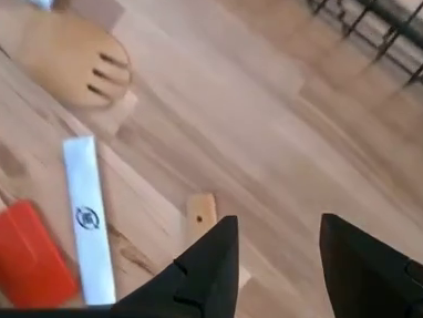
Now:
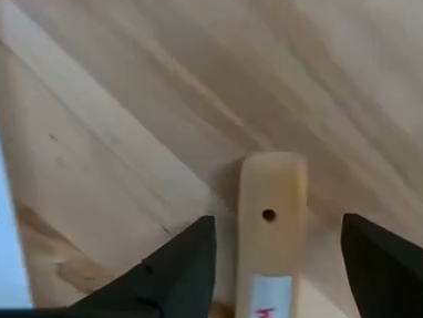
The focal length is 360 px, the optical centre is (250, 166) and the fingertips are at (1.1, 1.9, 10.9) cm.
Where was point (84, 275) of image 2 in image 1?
[132, 253]
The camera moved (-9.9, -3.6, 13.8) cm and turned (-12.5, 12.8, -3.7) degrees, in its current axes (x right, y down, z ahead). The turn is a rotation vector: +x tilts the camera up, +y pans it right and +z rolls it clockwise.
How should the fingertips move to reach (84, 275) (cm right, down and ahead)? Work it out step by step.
Same point in image 1: (132, 253)
Lens distortion: small
Corrected for the turn = (132, 253) rotated by (12.5, -12.8, 3.7) degrees = (35, 166)
Disparity in y = 166 - 275 = -109 px
Pixels from centre = 166 - 166 = 0 px
Depth = (focal length * move down - pixels from centre * move ahead) / disparity = (360 * (-3.6) - 0 * 13.8) / (-109) = (-1296 - 0) / (-109) = -1296 / (-109) = 11.9 cm
Right of the camera = (x - centre x) * depth / focal length = (84 - 250) * 11.9 / 360 = -5.5 cm
Down from the camera = (y - centre y) * depth / focal length = (275 - 166) * 11.9 / 360 = 3.6 cm
From the fingertips = (right, down, depth) - fingertips = (-5.5, 3.6, 11.9) - (1.1, 1.9, 10.9) = (-6.6, 1.7, 1.0) cm
Between the fingers? no
